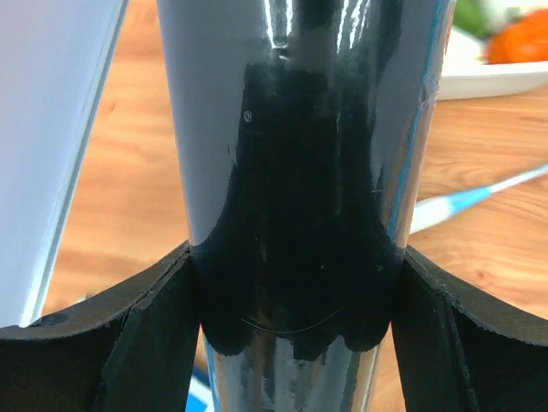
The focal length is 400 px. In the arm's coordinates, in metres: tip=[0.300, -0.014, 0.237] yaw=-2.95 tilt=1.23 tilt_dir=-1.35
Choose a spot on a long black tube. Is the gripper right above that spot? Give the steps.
Long black tube: at (304, 51)
Spot straight below the gripper: (298, 243)
Error right in the picture ≈ 0.009 m
Error up in the picture ≈ 0.011 m
Picture right, in the arm's axes = (cos(yaw), sin(yaw)) = (cos(-2.95), sin(-2.95)) = (-0.982, -0.190)
Picture up, in the arm's axes = (-sin(yaw), cos(yaw)) = (0.190, -0.982)
Move = error right × picture right + error up × picture up = 0.009 × (-0.982, -0.190) + 0.011 × (0.190, -0.982) = (-0.007, -0.013) m
Target = tip + move = (0.300, -0.014) + (-0.007, -0.013) = (0.293, -0.027) m
Distance to move = √((-0.007)² + (-0.013)²) = 0.015 m
Lined up (within 0.02 m)? 0.015 < 0.02, so yes
